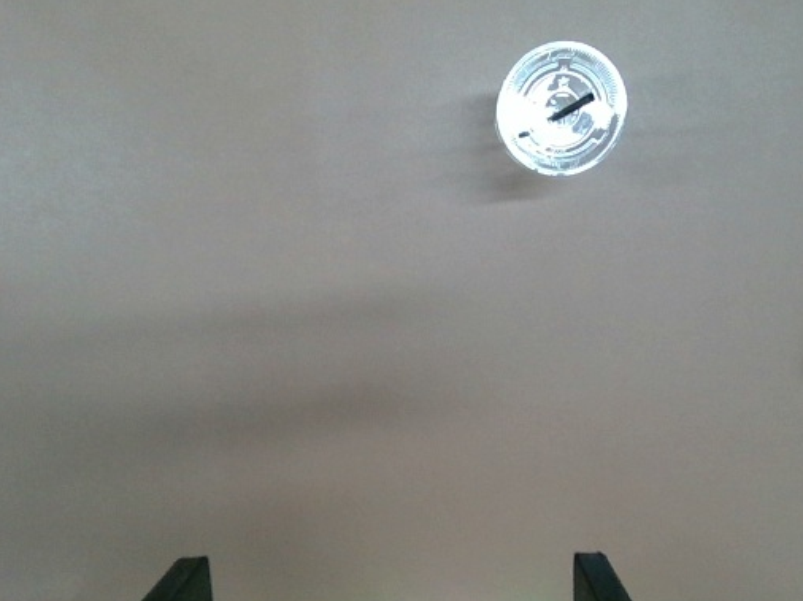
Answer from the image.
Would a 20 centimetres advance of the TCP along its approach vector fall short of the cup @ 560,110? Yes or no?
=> Yes
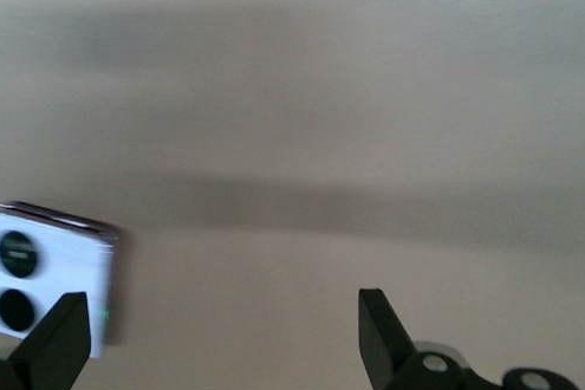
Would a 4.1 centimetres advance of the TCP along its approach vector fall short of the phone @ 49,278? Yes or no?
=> Yes
